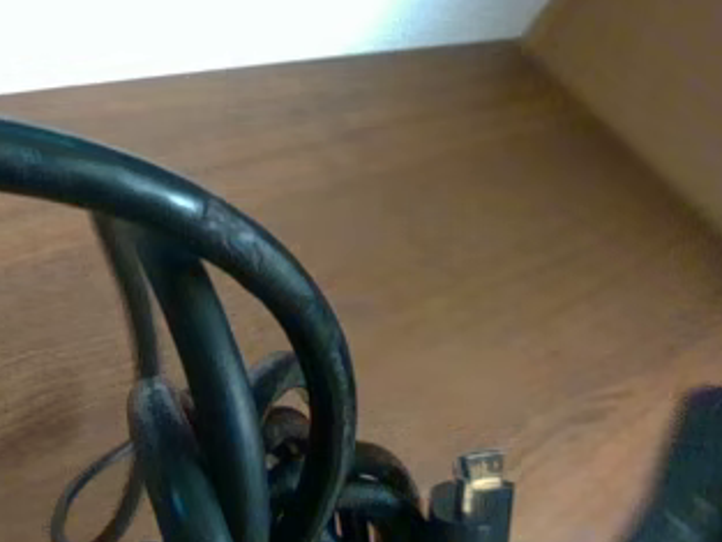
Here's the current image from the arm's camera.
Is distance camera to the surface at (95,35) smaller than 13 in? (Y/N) N.
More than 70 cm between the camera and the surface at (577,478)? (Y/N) N.
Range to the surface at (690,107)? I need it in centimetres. 93.8
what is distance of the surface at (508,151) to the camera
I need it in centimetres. 82.0
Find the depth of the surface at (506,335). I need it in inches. 24.2
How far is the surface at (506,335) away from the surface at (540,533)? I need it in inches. 6.6
